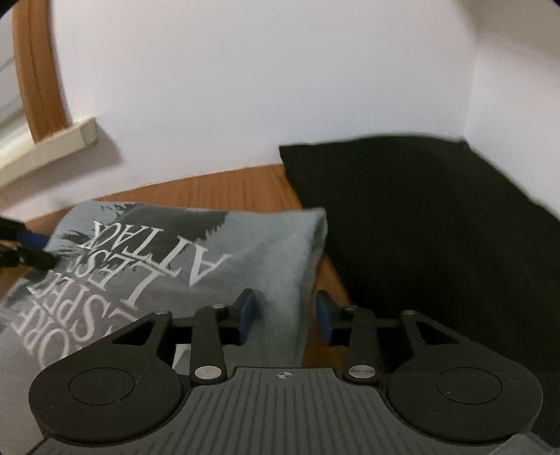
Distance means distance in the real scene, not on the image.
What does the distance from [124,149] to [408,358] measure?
35.8cm

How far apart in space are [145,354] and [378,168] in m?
0.262

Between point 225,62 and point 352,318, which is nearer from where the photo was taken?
point 352,318

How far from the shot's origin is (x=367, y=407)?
0.151 feet

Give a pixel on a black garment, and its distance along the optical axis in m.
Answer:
[438, 224], 0.193 m

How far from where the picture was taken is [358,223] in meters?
0.203

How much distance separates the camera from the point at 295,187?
0.259 meters

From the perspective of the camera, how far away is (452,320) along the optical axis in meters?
0.132

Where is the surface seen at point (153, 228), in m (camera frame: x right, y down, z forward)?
(-0.122, -0.007, 0.217)

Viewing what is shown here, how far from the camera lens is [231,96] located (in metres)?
0.273

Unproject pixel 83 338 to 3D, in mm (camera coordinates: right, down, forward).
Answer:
(-144, 73, 132)

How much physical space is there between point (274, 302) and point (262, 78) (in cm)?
25.4

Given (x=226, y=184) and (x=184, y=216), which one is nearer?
(x=184, y=216)

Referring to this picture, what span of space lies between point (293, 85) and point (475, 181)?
0.810 ft

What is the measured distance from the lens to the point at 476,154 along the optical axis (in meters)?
0.312

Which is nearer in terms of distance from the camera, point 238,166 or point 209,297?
point 209,297

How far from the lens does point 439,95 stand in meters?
0.303

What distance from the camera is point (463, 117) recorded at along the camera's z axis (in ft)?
1.081
